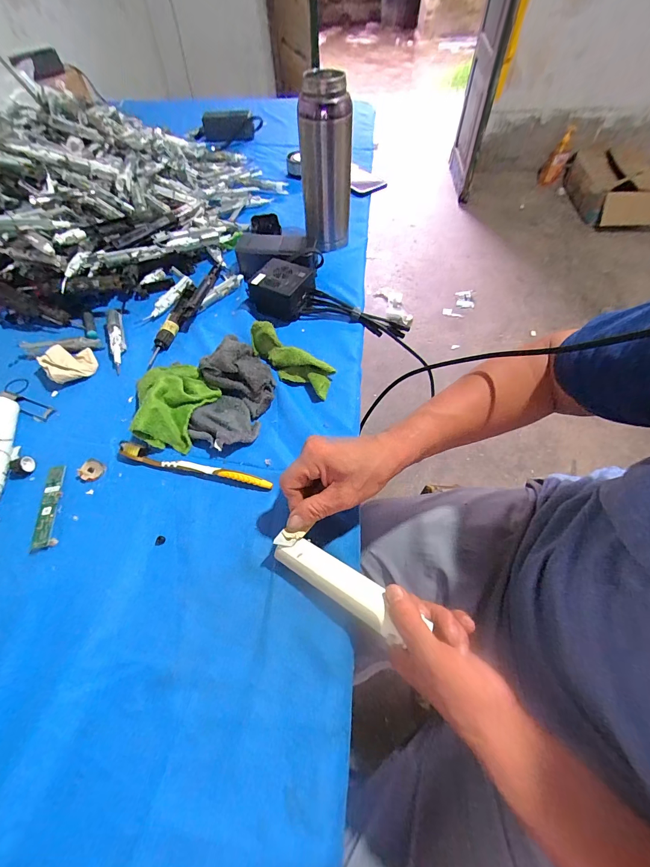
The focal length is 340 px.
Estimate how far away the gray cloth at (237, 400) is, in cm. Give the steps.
Edges: (232, 335), (232, 446)
Real size across the line of sight ≈ 14.1 cm
Apparent size = 446 − 335 = 111 px
Distance from the camera = focal length × real size / apparent size = 340 × 14.1 / 111 = 43.2 cm
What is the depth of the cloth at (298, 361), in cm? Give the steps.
Edges: (250, 333), (329, 389)
Real size across the line of sight ≈ 12.8 cm
Apparent size = √((329 − 250)² + (389 − 333)²) = 97 px
Distance from the camera = focal length × real size / apparent size = 340 × 12.8 / 97 = 44.9 cm
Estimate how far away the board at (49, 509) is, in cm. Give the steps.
Edges: (54, 466), (42, 550)
Real size across the line of sight ≈ 9.2 cm
Apparent size = √((54 − 42)² + (550 − 466)²) = 85 px
Distance from the camera = focal length × real size / apparent size = 340 × 9.2 / 85 = 36.8 cm
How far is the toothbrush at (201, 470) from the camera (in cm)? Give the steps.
Edges: (119, 449), (270, 490)
Real size across the line of sight ≈ 17.8 cm
Apparent size = √((270 − 119)² + (490 − 449)²) = 156 px
Distance from the camera = focal length × real size / apparent size = 340 × 17.8 / 156 = 38.8 cm
